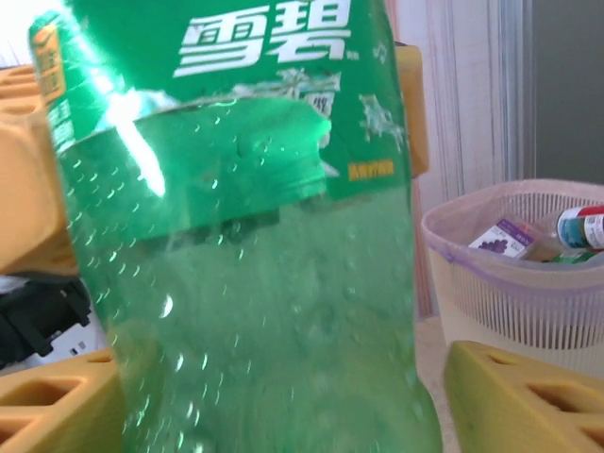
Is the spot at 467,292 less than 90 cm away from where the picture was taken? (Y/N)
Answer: Y
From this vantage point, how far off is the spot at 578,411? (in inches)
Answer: 2.6 in
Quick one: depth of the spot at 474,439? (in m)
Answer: 0.080 m
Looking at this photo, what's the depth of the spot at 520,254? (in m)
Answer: 0.521 m
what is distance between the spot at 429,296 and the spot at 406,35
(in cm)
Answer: 55.1 cm
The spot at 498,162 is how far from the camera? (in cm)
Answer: 78.7 cm
